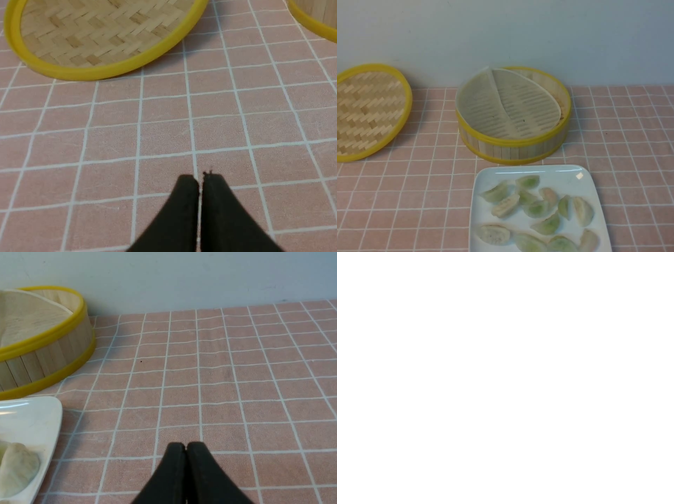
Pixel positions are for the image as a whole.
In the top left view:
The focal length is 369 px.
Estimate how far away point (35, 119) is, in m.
0.338
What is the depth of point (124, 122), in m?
0.335
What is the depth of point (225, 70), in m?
0.393
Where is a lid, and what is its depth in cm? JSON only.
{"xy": [108, 15], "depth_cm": 40.3}
